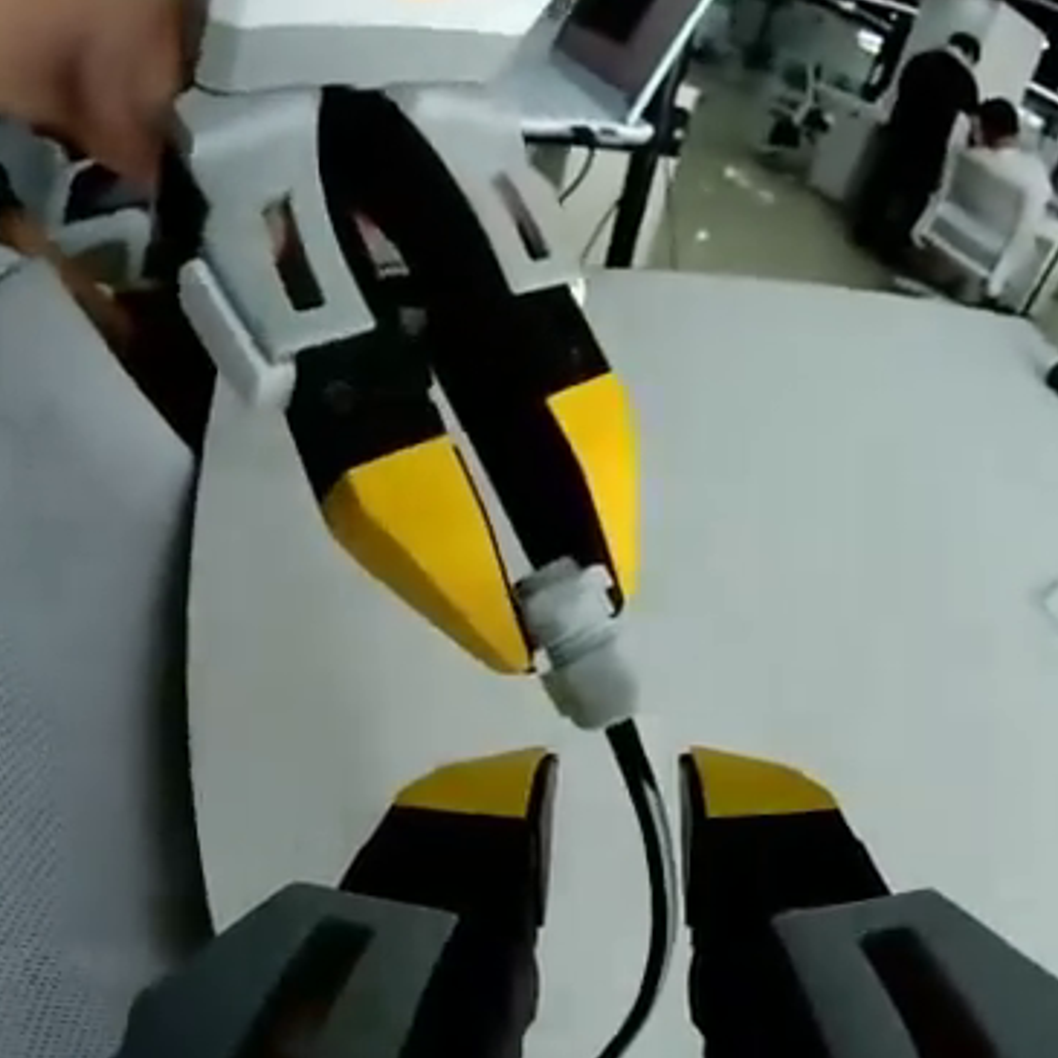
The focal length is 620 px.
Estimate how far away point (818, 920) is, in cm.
5.0
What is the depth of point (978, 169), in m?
1.970
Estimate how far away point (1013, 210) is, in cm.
191.7
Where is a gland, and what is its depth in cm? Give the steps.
Pixel: (584, 671)
Edges: (535, 657), (619, 634)
Apparent span = √((619 - 535)² + (657 - 634)²) = 87 px
Real span ≈ 1.6 cm
Depth = focal length × real span / apparent span = 620 × 1.6 / 87 = 11.4 cm
